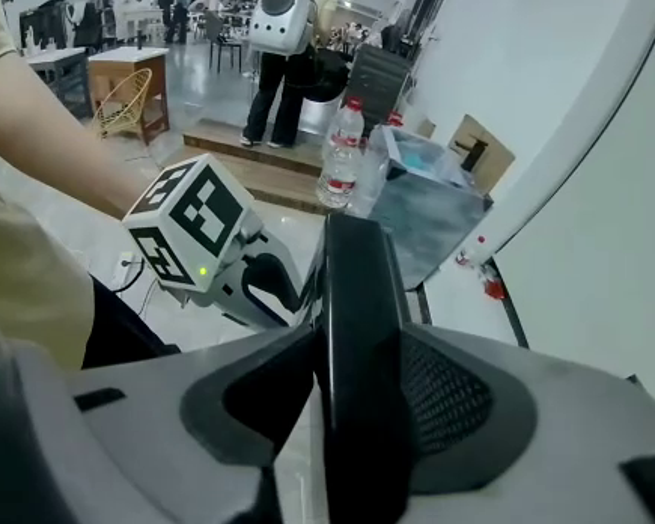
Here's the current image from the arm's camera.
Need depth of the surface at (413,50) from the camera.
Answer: 189.9 cm from the camera.
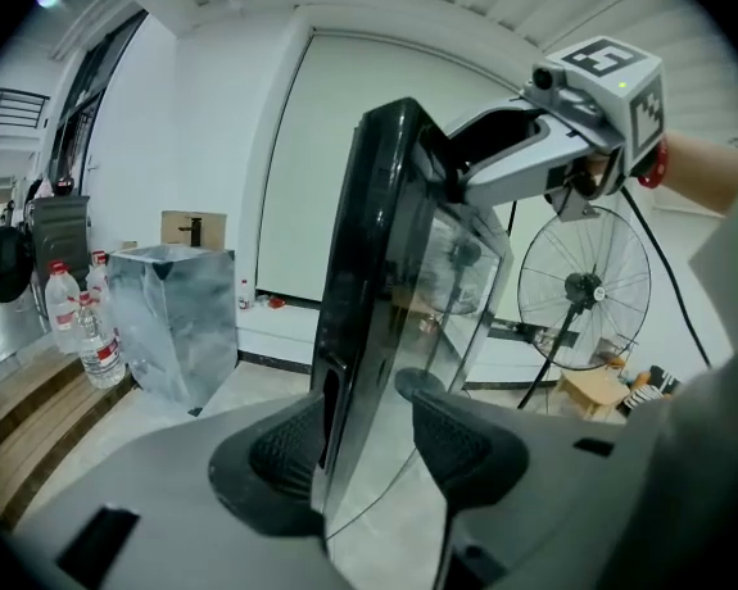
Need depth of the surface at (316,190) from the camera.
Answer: 113.4 cm from the camera.
